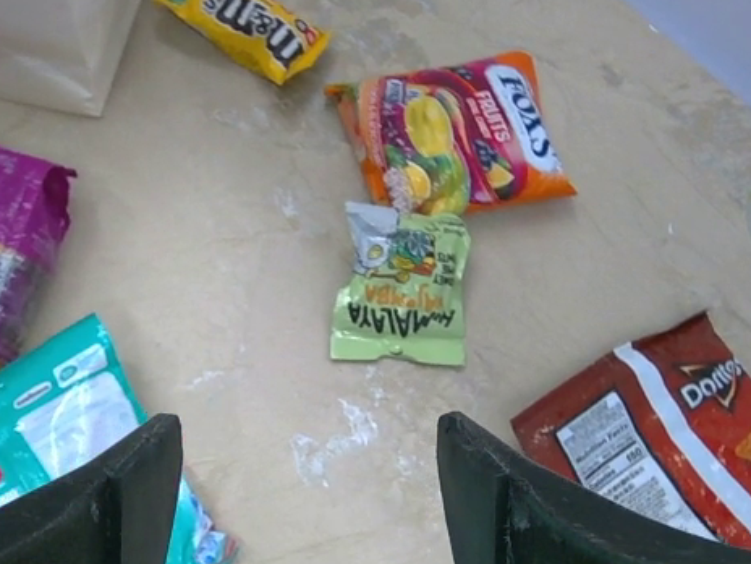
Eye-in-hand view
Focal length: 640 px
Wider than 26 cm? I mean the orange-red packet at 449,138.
No

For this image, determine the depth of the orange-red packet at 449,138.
42.4 cm

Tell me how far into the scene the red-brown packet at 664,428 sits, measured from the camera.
40.6 cm

